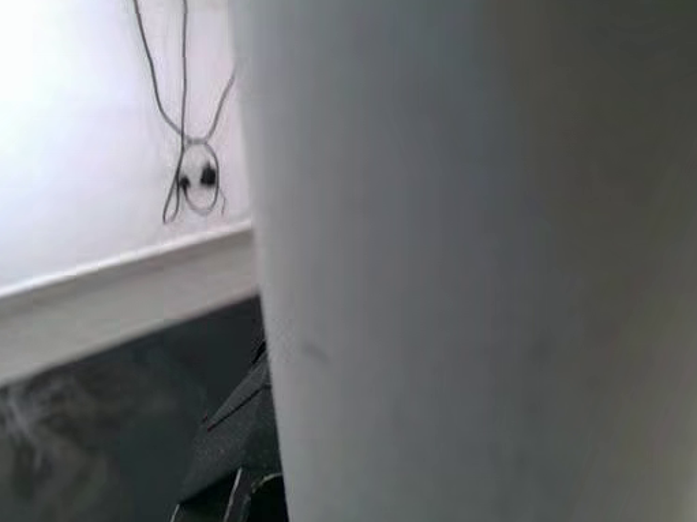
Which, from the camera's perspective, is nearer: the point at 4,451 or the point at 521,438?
the point at 521,438

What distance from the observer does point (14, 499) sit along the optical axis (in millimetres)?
278

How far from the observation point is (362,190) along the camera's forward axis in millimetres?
44

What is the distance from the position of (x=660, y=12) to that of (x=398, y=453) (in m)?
0.04

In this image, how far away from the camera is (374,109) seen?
41 mm

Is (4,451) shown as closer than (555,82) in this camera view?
No

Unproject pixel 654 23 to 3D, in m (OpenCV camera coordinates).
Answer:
(0.020, -0.015, 0.034)

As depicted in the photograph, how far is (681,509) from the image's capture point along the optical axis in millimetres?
55

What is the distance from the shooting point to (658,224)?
0.04 metres

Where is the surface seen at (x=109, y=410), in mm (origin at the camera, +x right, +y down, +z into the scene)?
(-138, 87, 330)

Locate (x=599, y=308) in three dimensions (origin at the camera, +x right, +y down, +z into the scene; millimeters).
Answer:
(20, 4, 42)

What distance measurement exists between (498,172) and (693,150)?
0.01 m

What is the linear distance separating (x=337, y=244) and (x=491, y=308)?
1.4 cm

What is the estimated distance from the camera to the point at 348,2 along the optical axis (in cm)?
3.9

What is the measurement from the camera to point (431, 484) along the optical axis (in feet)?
0.17

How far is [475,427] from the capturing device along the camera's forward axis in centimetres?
4.8

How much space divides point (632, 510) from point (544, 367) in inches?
0.82

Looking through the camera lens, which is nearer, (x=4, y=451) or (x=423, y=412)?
(x=423, y=412)

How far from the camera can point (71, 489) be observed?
0.29m
